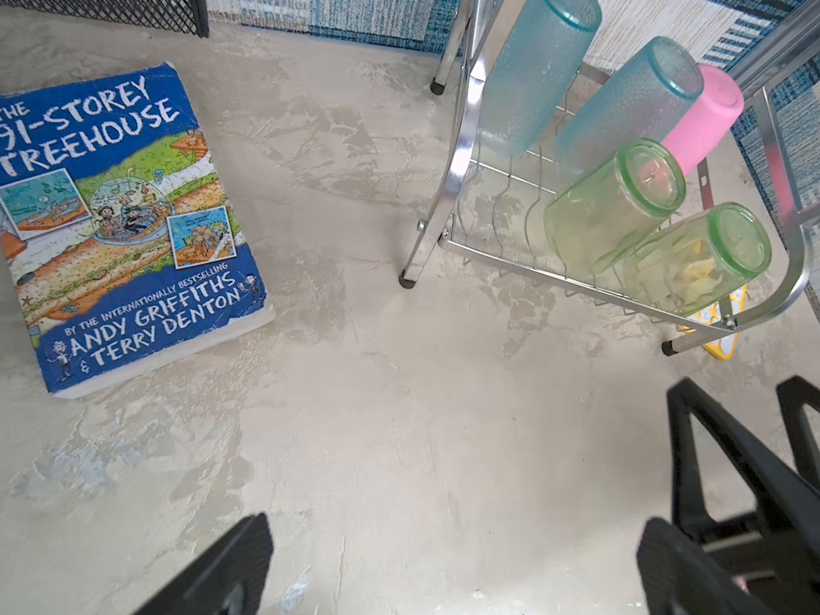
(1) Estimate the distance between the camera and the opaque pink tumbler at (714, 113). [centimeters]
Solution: ~34.3 centimetres
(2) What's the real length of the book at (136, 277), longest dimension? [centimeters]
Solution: ~20.1 centimetres
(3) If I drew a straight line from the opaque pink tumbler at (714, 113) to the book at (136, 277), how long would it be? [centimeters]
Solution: ~46.9 centimetres
